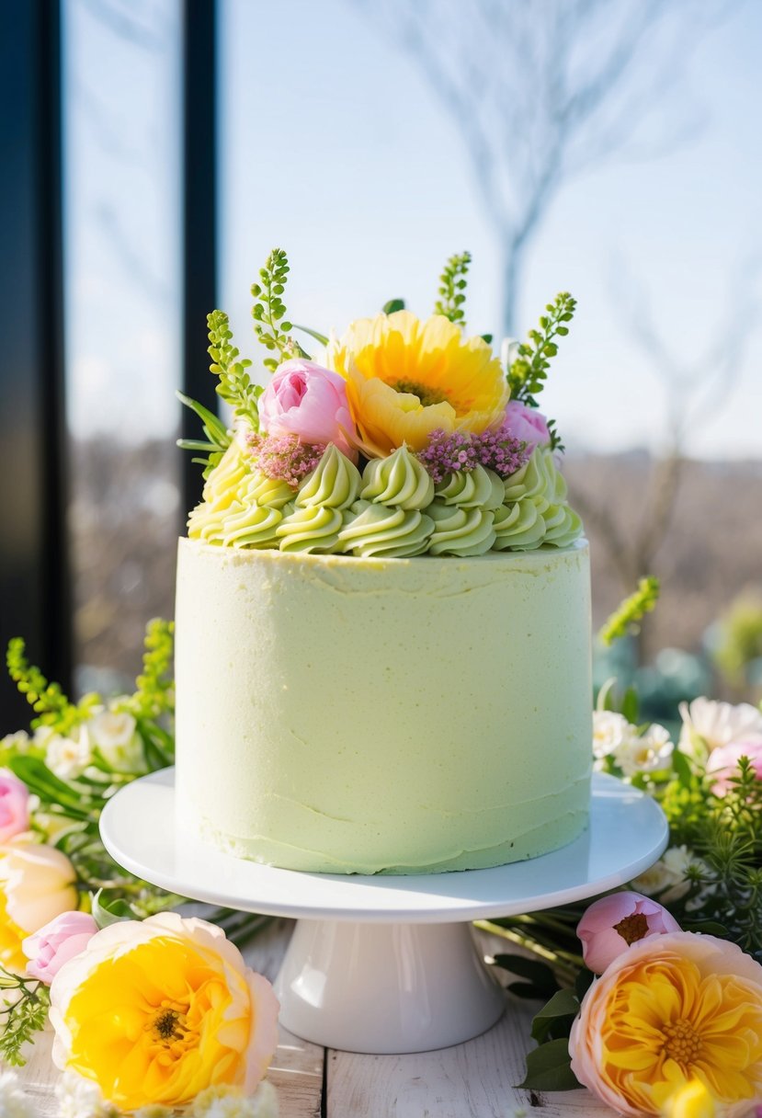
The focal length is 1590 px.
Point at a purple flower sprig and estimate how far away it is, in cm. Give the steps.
Location: (472, 453)
Endpoints: (418, 455), (528, 450)
Span in pixels = sqrt((528 - 418)^2 + (455 - 450)^2) = 110 px
Physical span: about 4.2 cm
Distance = focal length * physical span / span in pixels = 1590 * 4.2 / 110 = 60.7 cm
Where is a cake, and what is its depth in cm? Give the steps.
Location: (385, 607)
Endpoints: (385, 312), (385, 871)
Span in pixels = 871 - 312 = 559 px
Physical span: about 21.3 cm
Distance = focal length * physical span / span in pixels = 1590 * 21.3 / 559 = 60.6 cm
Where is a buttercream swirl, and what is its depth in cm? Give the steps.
Location: (535, 507)
Endpoints: (528, 550), (547, 448)
Span in pixels = sqrt((547 - 528)^2 + (550 - 448)^2) = 104 px
Physical span: about 4.1 cm
Distance = focal length * physical span / span in pixels = 1590 * 4.1 / 104 = 62.7 cm
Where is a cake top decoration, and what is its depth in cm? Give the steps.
Location: (383, 433)
Endpoints: (182, 443), (558, 436)
Span in pixels = sqrt((558 - 182)^2 + (443 - 436)^2) = 376 px
Physical span: about 14.5 cm
Distance = focal length * physical span / span in pixels = 1590 * 14.5 / 376 = 61.3 cm
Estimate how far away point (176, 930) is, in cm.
56.4
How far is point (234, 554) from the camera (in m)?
0.609
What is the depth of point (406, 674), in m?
0.592
